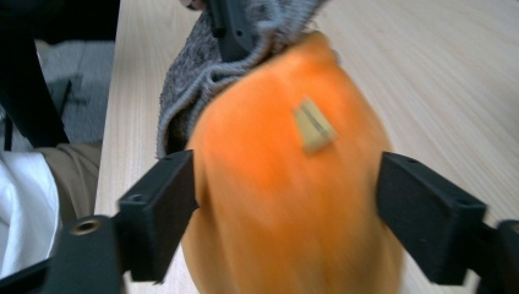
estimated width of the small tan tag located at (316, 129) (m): 0.011
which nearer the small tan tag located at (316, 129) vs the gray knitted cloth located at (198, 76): small tan tag
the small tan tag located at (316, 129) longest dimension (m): 0.019
